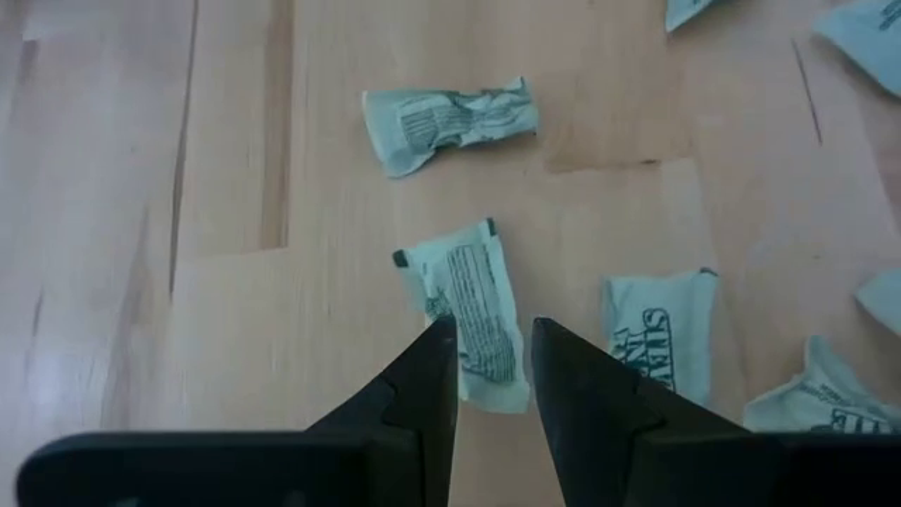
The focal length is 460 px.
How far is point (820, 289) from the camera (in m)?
0.119
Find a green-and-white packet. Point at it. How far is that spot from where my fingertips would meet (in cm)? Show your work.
Where the fingertips would meet: pixel (496, 337), depth ≈ 11.0 cm
Green-and-white packet: pixel (452, 268), depth ≈ 13.4 cm
Forward = object depth - fingertip depth = 13.4 - 11.0 = 2.4 cm
Right of the fingertips ≈ -1.1 cm
Down from the fingertips ≈ -1.6 cm
Distance = sqrt(forward^2 + right^2 + down^2) = sqrt(2.4^2 + (-1.1)^2 + (-1.6)^2) = 3.1 cm
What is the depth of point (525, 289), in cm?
13.4
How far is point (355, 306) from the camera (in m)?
0.142
